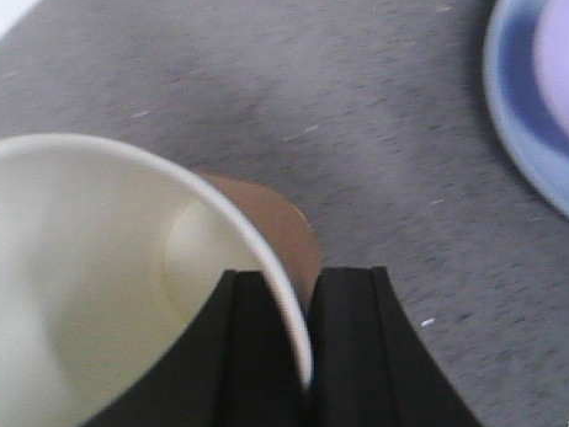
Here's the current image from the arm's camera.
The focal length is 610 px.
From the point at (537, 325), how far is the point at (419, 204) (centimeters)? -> 9
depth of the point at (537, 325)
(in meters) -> 0.32
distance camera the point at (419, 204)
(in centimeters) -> 35
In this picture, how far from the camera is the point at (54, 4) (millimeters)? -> 485
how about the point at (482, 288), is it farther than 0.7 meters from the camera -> No.
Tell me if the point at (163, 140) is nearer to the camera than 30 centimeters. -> No.
